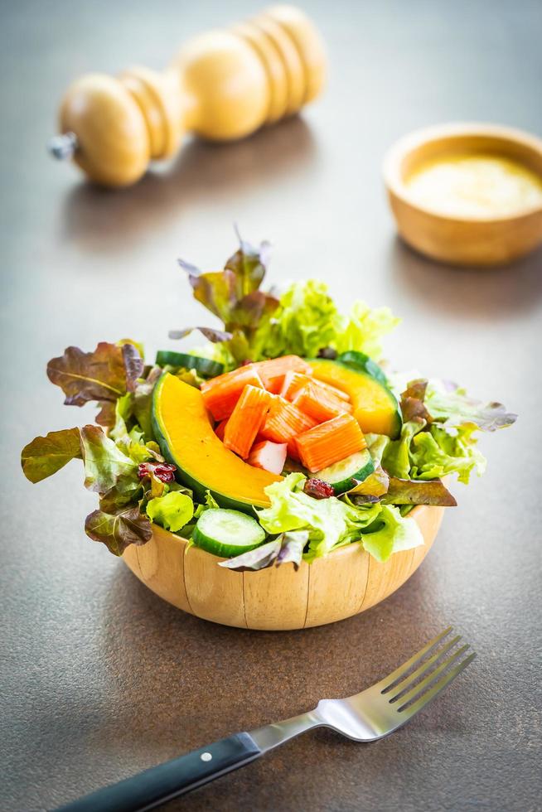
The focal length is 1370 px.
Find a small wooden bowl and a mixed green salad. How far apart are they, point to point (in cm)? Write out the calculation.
Small wooden bowl: at (275, 583), depth ≈ 63.2 cm
Mixed green salad: at (263, 429), depth ≈ 67.9 cm
Offset across the image ≈ 7.0 cm
Depth offset = 67.9 - 63.2 = 4.7 cm
Distance = sqrt(offset across the image^2 + depth offset^2) = sqrt(7.0^2 + 4.7^2) = 8.4 cm
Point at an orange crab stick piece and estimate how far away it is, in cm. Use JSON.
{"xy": [246, 420], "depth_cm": 67.6}
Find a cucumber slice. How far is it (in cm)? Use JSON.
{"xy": [227, 533], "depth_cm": 63.1}
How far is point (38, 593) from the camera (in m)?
0.719
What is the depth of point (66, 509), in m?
0.779
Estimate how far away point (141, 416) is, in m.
0.710
